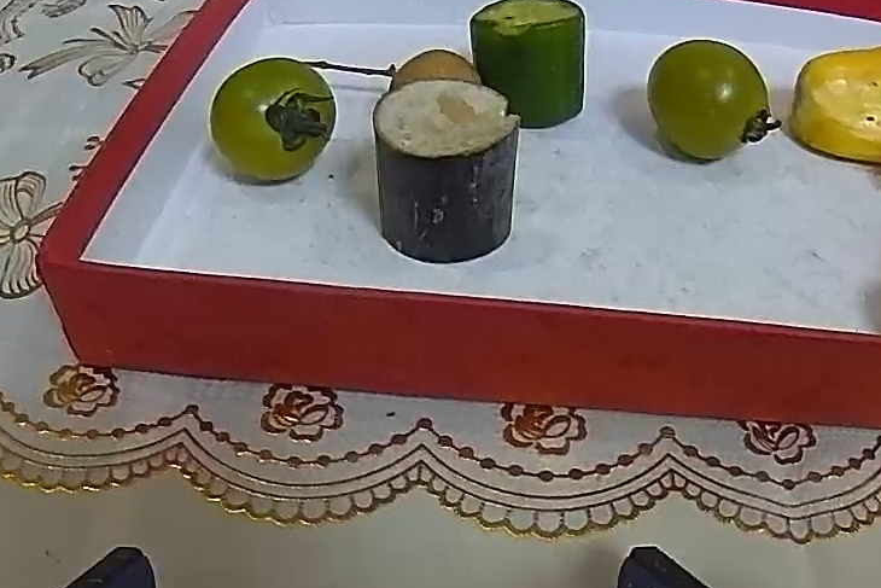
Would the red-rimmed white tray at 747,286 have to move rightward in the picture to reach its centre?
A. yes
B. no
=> B
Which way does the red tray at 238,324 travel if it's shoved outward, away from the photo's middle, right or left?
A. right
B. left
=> B
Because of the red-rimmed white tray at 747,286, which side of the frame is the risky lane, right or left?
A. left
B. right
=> B
